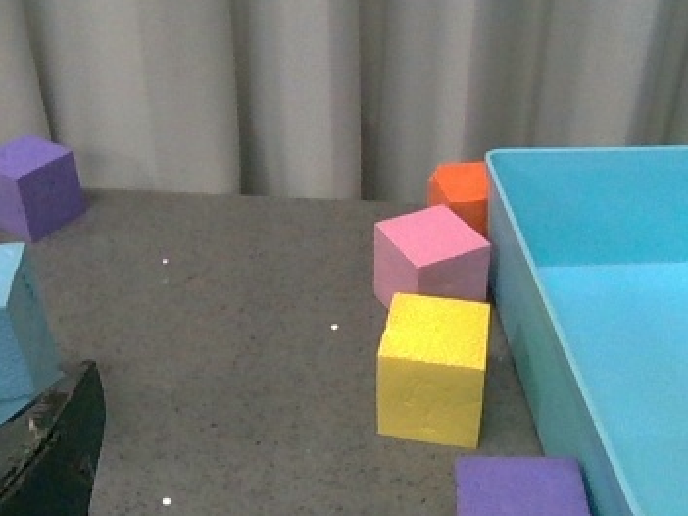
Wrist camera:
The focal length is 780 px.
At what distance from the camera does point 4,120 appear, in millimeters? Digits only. 678
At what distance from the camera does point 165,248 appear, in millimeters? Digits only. 636
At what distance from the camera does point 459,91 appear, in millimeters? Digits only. 655
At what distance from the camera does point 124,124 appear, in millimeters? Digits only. 697
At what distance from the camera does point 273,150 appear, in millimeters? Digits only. 718
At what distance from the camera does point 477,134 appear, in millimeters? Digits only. 684
